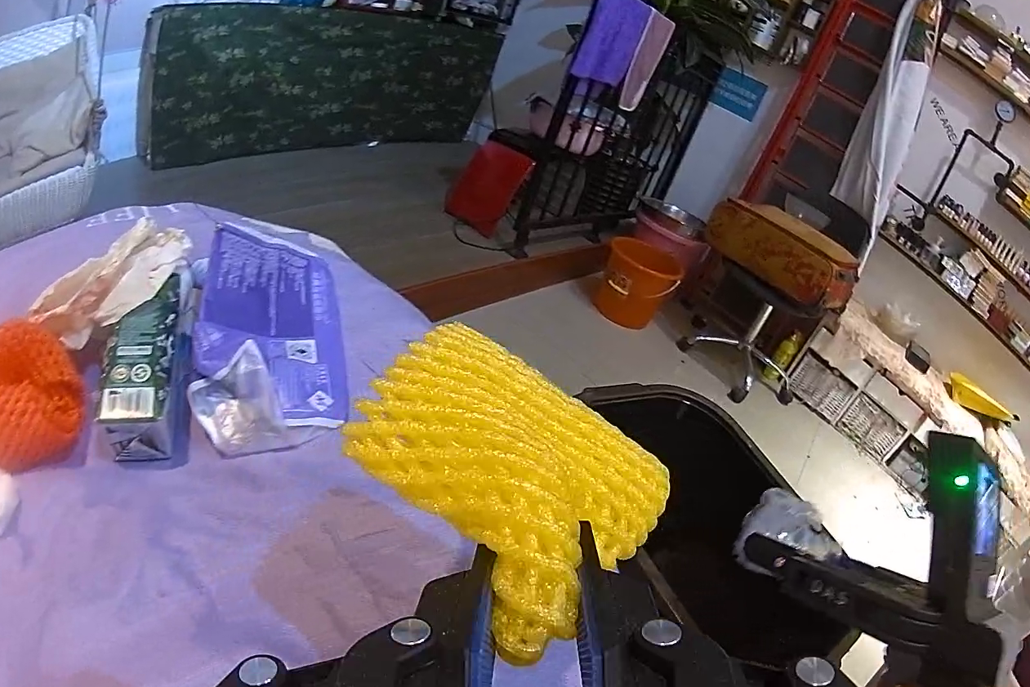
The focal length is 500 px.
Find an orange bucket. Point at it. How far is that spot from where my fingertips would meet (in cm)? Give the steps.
Where the fingertips would meet: pixel (540, 544), depth ≈ 13.1 cm
Orange bucket: pixel (636, 280), depth ≈ 170.4 cm
Ahead = object depth − fingertip depth = 170.4 − 13.1 = 157.3 cm
Right of the fingertips ≈ 33.6 cm
Down from the fingertips ≈ -50.5 cm
Straight-line distance = √(ahead² + right² + down²) = √(157.3² + 33.6² + (-50.5)²) = 168.6 cm
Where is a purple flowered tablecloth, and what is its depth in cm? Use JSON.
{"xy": [128, 599], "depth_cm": 15.1}
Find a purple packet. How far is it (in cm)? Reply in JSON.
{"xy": [267, 296], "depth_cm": 28.9}
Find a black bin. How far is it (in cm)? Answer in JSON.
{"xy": [701, 452], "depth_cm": 48.5}
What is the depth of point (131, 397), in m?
0.199
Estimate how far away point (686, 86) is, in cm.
186.7
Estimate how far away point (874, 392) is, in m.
1.656
